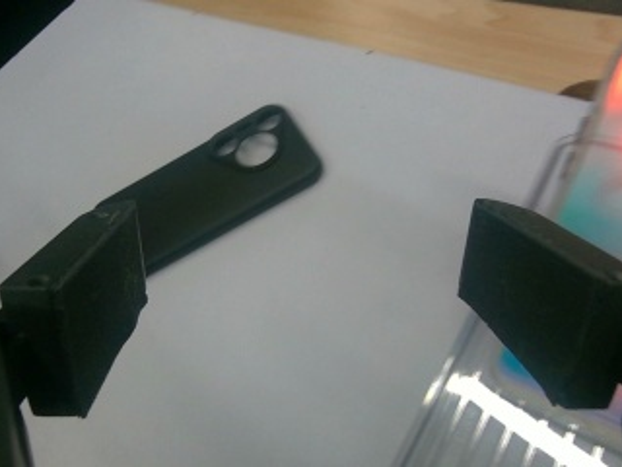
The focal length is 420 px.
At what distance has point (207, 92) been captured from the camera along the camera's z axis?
35.0cm

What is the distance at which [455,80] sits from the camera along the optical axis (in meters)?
0.294

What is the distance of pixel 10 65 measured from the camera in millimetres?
456

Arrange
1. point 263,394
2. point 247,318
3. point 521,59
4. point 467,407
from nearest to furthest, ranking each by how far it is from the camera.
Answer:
point 467,407 < point 263,394 < point 247,318 < point 521,59

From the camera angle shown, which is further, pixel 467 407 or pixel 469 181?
pixel 469 181

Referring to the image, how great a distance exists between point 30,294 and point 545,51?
360 millimetres

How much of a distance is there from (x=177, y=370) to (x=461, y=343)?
6.03 inches

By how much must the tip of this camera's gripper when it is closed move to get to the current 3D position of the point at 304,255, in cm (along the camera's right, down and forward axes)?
(-0.3, 0.7, 14.2)

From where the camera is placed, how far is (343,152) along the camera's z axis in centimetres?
28.6

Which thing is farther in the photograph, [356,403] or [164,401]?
[164,401]

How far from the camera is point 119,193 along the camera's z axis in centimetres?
30.3

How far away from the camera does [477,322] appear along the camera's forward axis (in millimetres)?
215

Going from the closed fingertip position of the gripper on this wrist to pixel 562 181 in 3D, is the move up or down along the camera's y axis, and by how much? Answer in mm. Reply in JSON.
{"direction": "up", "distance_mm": 27}

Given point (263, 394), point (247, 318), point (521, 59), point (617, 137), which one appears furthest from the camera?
point (521, 59)

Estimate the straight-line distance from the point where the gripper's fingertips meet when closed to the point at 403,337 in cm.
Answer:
12.6

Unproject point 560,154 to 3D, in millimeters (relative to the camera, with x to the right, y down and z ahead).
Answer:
(140, -44, 250)

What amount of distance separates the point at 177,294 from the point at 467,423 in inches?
6.83

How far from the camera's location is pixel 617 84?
16.2 centimetres

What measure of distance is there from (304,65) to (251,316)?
0.207 m

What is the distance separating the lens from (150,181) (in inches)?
11.84

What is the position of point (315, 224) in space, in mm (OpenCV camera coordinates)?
(2, -5, 264)

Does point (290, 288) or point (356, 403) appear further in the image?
point (290, 288)

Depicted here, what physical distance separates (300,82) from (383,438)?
0.252 meters

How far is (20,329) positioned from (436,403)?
0.603 ft

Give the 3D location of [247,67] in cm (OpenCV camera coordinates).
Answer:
(-5.4, -14.0, 35.3)

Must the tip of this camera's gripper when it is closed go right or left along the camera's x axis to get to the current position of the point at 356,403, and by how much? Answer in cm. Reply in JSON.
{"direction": "right", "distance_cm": 2.3}

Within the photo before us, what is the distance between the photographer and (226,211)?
27.1cm
